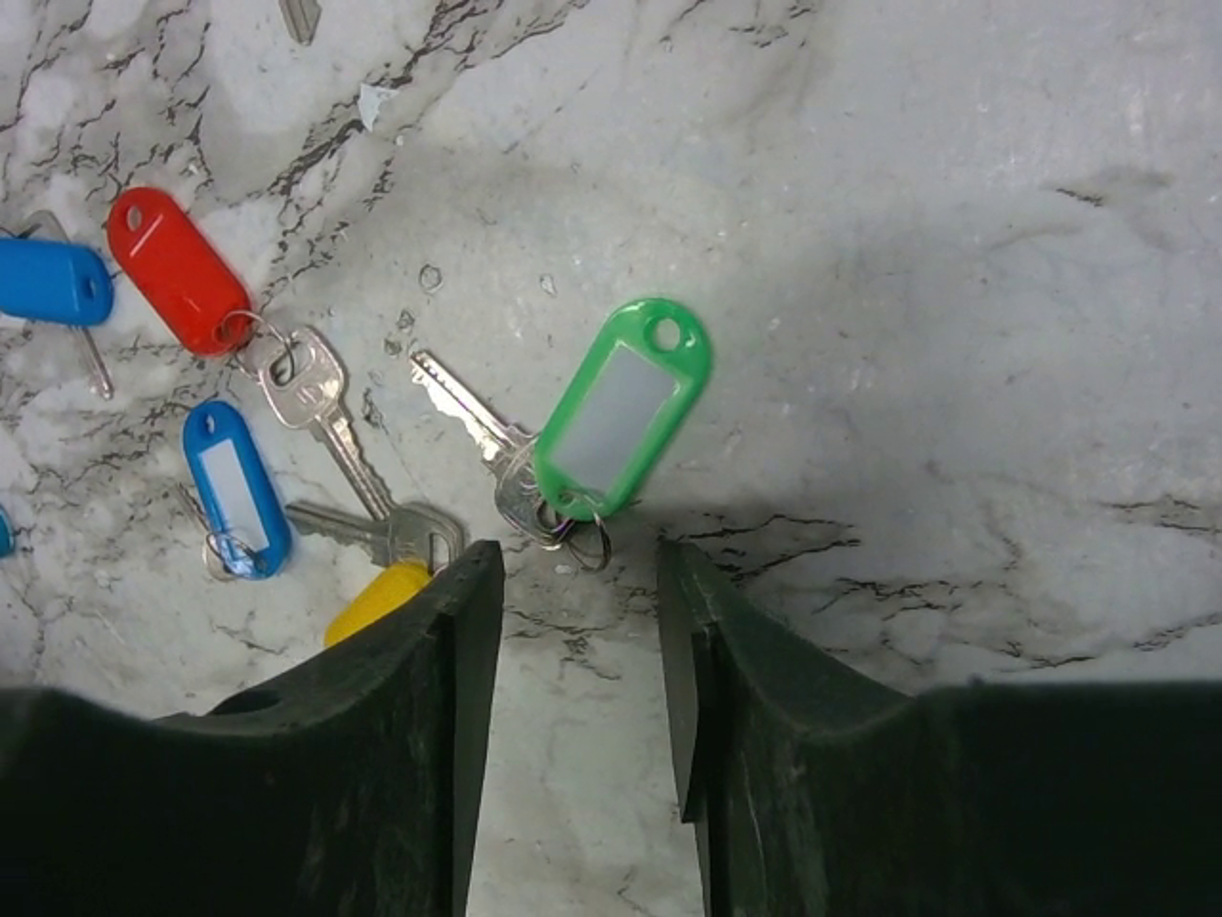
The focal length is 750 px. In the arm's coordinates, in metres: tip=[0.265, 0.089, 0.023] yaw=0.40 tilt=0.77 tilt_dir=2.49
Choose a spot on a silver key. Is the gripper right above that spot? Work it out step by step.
Silver key: at (468, 411)
Where the gripper would land: (603, 538)
Offset right in the image: about -0.032 m
Offset up in the image: about 0.025 m
Image right, in the arm's axes = (cos(yaw), sin(yaw)) = (cos(0.40), sin(0.40)) = (0.921, 0.389)
Image up, in the arm's axes = (-sin(yaw), cos(yaw)) = (-0.389, 0.921)
Move = offset right * image right + offset up * image up = -0.032 * (0.921, 0.389) + 0.025 * (-0.389, 0.921) = (-0.039, 0.011) m
Target = tip + move = (0.265, 0.089) + (-0.039, 0.011) = (0.226, 0.100) m
Distance to move = sqrt((-0.039)^2 + 0.011^2) = 0.041 m
Lined up (within 0.02 m)? 0.041 >= 0.02, so no
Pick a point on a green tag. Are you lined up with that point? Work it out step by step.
Green tag: at (623, 417)
Where the gripper would land: (603, 538)
Offset right in the image: about 0.006 m
Offset up in the image: about 0.026 m
Image right, in the arm's axes = (cos(yaw), sin(yaw)) = (cos(0.40), sin(0.40)) = (0.921, 0.389)
Image up, in the arm's axes = (-sin(yaw), cos(yaw)) = (-0.389, 0.921)
Move = offset right * image right + offset up * image up = 0.006 * (0.921, 0.389) + 0.026 * (-0.389, 0.921) = (-0.005, 0.026) m
Target = tip + move = (0.265, 0.089) + (-0.005, 0.026) = (0.260, 0.115) m
Distance to move = sqrt((-0.005)^2 + 0.026^2) = 0.026 m
Lined up (within 0.02 m)? 0.026 >= 0.02, so no
